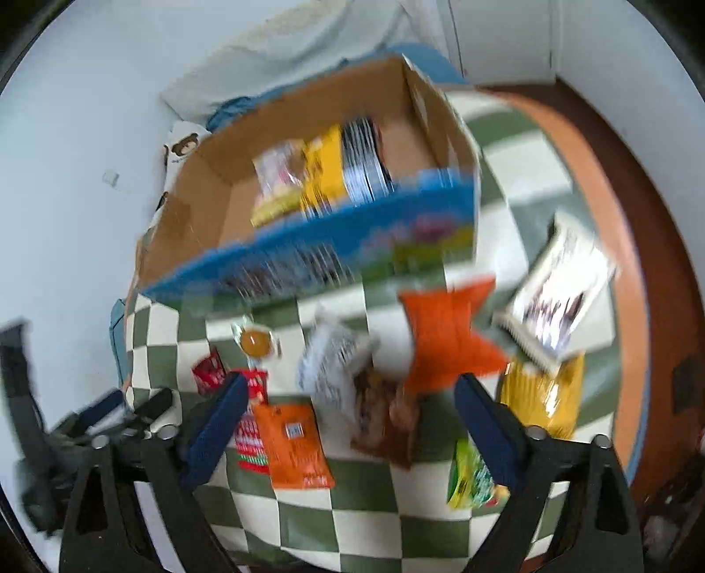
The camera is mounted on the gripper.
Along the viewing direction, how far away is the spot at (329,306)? Around 27.6 cm
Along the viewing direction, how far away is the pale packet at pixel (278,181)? Around 33.8 cm
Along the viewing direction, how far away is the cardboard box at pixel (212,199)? Around 38.8 cm
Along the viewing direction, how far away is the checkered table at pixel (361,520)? Around 21.8 cm
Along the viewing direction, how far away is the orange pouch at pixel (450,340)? Around 20.4 cm
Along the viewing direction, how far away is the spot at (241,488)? Around 27.8 cm
